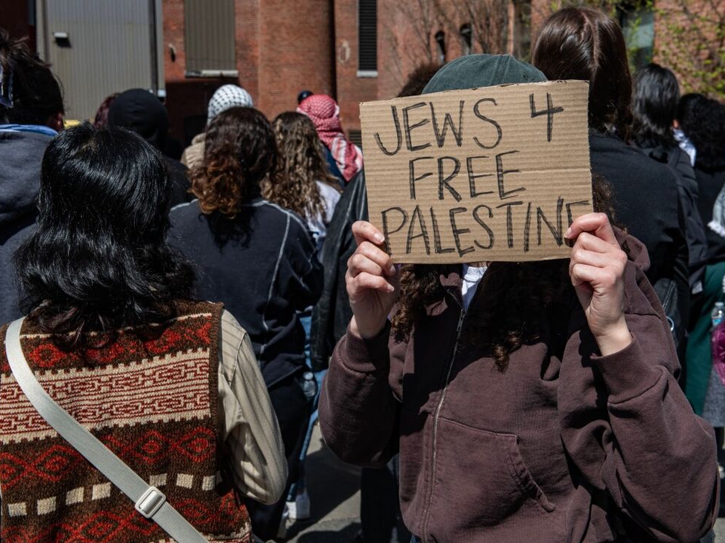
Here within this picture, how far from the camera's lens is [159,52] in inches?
246

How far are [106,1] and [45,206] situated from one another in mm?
4478

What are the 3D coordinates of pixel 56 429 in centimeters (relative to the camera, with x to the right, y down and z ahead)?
(-67, 35, 177)

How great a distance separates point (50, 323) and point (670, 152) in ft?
11.1

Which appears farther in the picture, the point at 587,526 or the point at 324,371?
the point at 324,371

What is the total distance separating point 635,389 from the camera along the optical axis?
5.01ft

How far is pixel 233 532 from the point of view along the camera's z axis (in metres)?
1.92

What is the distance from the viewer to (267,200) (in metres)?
3.61

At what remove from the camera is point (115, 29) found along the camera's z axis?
20.3 feet

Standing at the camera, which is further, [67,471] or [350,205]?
[350,205]

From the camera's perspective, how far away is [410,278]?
1863mm

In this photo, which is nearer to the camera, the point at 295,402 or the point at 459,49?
the point at 295,402

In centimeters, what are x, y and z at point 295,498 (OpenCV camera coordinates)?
(-39, 132, 469)

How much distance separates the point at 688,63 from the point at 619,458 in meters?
9.34

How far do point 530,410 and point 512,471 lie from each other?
0.13 m

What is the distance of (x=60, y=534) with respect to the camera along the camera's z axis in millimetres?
1813

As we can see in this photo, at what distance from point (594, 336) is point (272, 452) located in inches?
35.8

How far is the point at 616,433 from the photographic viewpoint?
61.4 inches

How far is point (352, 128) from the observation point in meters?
25.9

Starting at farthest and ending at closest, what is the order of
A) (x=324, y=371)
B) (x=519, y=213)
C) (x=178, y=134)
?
(x=178, y=134) → (x=324, y=371) → (x=519, y=213)

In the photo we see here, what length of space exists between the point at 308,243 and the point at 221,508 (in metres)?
1.85

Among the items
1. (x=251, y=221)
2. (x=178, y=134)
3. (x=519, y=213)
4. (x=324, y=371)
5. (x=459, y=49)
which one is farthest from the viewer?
(x=178, y=134)

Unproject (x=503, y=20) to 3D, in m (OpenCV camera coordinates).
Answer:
(2.13, -3.80, 12.11)
